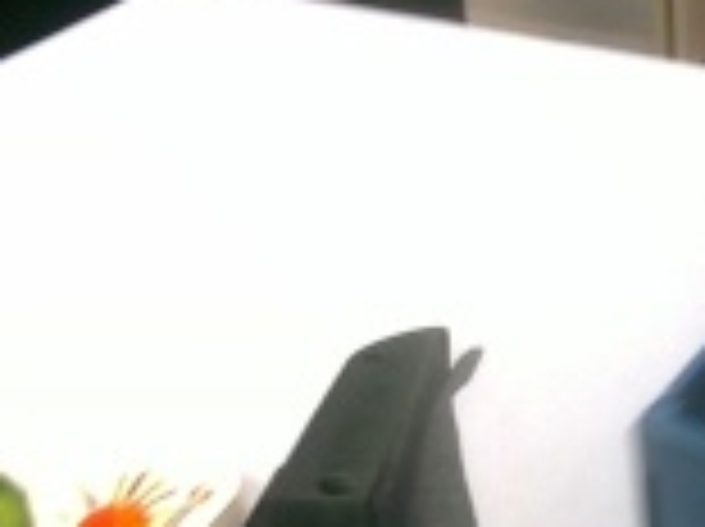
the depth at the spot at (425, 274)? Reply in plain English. Relative to the camera, the spot at (425, 274) sits at a depth of 36.0 cm.
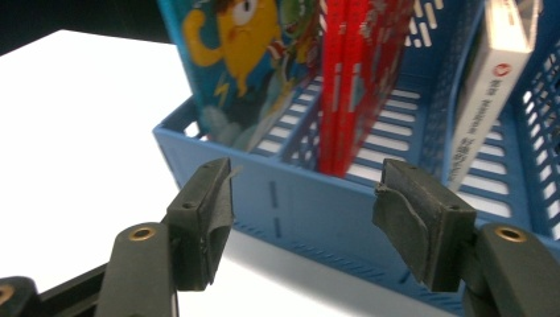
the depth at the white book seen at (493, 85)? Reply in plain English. Relative to the camera, the white book seen at (493, 85) sits at a depth of 14.5 cm.
